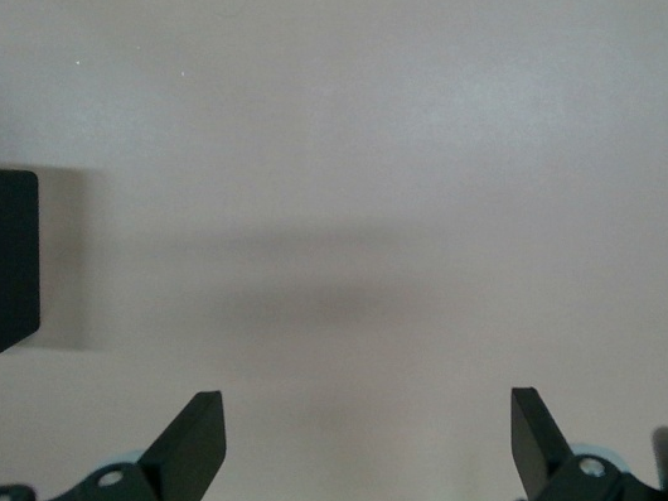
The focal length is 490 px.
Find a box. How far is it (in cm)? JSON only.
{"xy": [13, 255], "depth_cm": 60.7}
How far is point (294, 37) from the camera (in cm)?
61.2
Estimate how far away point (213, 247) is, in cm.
64.9
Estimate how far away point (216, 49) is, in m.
0.617
